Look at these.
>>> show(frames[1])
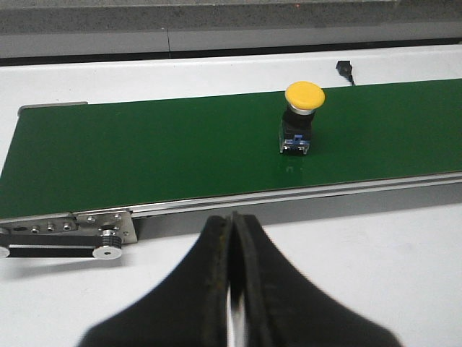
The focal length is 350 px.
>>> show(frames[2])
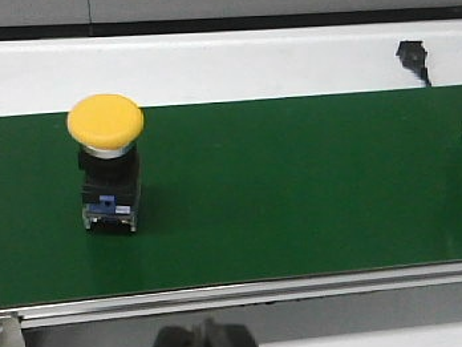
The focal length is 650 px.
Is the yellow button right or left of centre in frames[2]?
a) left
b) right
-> a
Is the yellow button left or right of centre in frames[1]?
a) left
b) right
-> b
